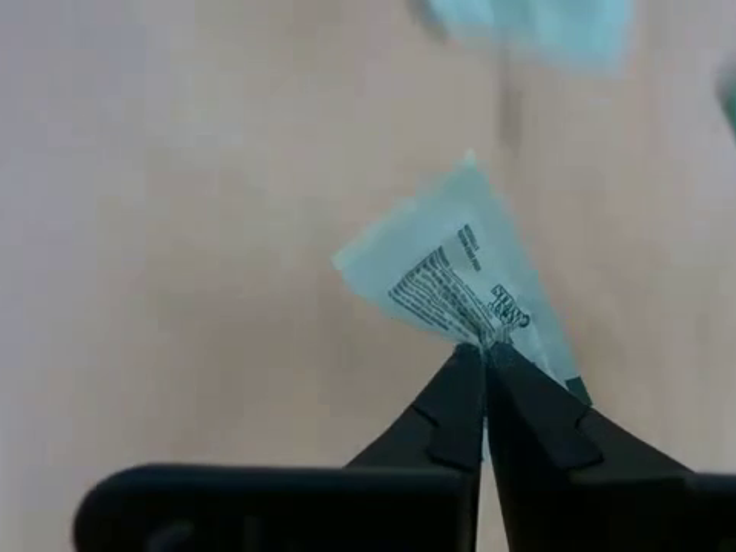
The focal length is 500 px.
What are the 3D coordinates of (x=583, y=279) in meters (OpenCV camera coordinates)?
(0.063, 0.001, 0.140)

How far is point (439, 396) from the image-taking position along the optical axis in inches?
3.04

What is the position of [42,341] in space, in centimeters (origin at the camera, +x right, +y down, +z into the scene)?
(-8.6, 1.7, 14.0)

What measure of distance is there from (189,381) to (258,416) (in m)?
0.021

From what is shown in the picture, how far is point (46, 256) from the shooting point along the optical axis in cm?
14.0

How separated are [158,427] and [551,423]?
0.113 m

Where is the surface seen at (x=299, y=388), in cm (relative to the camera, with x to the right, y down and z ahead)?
(-1.9, 3.1, 14.1)

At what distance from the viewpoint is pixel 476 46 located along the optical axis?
13.9 cm

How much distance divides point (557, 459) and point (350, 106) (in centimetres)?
11.0

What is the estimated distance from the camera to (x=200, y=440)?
14.1 centimetres

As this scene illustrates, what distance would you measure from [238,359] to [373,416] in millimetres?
41

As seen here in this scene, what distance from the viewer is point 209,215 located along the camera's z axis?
0.140m

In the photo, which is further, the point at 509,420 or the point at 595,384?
the point at 595,384

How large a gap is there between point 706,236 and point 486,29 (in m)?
0.090

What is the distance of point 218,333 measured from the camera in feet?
0.461

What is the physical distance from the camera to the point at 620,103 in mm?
139

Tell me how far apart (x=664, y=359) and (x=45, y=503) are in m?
0.179

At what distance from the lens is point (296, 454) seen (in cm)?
14.1

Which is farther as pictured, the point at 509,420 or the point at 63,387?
the point at 63,387

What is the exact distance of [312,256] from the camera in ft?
0.459

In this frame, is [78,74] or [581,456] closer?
[581,456]
